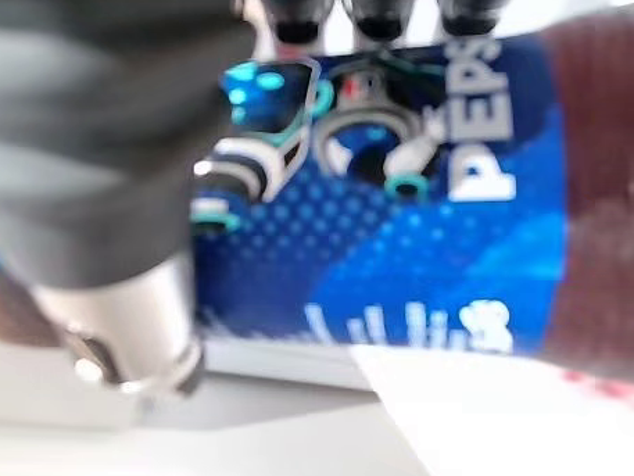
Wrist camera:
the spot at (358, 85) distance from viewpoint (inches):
3
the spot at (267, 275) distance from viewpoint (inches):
3
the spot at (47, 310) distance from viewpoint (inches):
3
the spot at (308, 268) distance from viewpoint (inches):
3
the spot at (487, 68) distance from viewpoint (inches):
3
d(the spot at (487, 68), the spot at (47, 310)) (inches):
3
